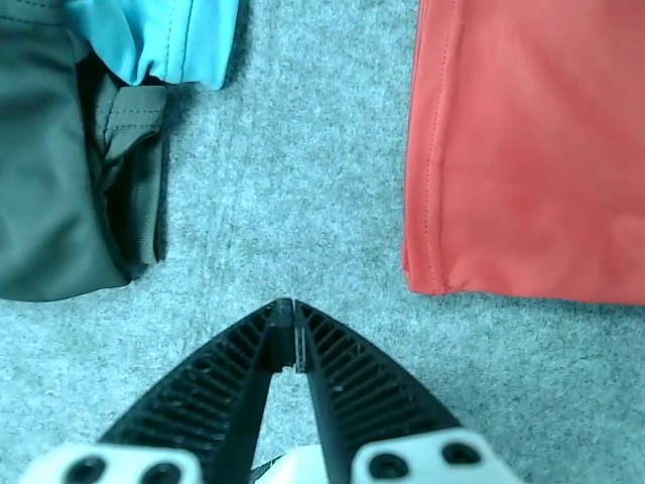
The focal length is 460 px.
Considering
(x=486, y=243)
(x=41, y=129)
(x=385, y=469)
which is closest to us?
(x=385, y=469)

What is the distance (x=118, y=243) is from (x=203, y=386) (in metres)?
0.145

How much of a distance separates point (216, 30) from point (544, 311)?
0.639 ft

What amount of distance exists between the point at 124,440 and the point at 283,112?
165mm

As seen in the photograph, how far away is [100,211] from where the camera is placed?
19.7cm

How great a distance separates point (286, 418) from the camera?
228 millimetres

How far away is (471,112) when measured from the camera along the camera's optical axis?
204 millimetres

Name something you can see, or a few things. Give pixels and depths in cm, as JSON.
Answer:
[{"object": "dark grey shirt", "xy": [50, 172], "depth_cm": 18.5}, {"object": "teal shirt", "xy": [161, 35], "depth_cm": 19.0}]

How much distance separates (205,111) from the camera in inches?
8.53

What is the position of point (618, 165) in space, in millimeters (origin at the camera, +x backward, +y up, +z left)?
(-204, 31, -136)

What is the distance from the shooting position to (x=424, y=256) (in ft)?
0.679

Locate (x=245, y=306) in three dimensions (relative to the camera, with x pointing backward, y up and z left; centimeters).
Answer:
(-22.6, -3.4, 3.2)

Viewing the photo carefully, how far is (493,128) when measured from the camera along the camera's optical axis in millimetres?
203

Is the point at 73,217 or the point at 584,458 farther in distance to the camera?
the point at 584,458

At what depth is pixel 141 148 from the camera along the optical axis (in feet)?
0.705

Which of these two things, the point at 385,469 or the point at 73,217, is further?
the point at 73,217

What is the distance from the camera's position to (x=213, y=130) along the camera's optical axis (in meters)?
0.217
